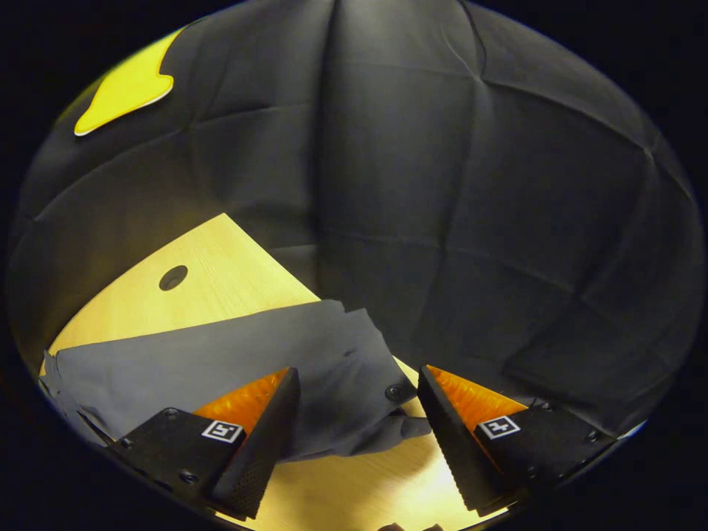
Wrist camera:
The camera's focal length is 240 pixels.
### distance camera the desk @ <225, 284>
~0.25 metres

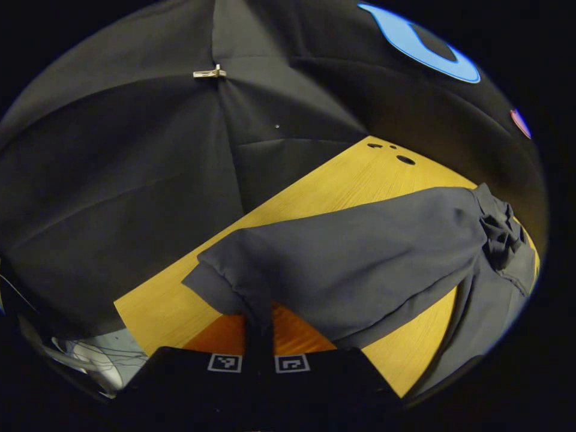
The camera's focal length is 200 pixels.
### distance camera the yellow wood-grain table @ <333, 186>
~0.31 metres

